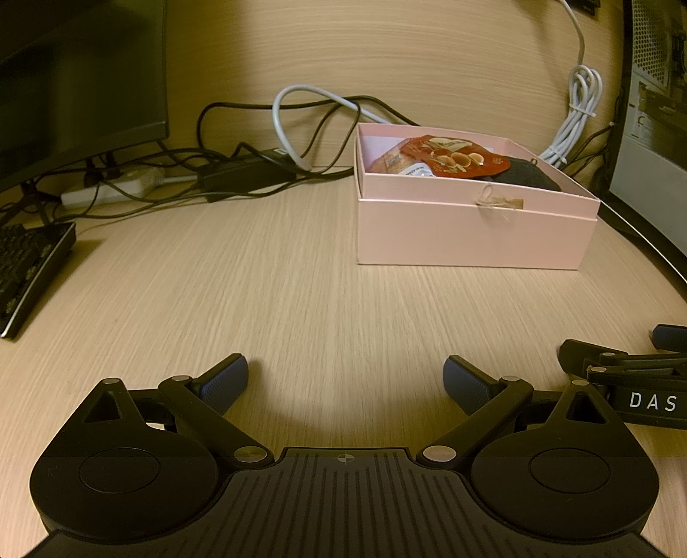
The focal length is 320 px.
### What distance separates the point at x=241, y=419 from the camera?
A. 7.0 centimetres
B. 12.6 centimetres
B. 12.6 centimetres

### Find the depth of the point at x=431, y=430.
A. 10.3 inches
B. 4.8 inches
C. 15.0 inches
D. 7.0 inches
B. 4.8 inches

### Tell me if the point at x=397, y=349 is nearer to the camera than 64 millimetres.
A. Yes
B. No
B. No

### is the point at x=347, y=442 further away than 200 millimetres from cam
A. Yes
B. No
B. No

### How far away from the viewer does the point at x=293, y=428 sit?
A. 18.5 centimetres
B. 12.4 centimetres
B. 12.4 centimetres

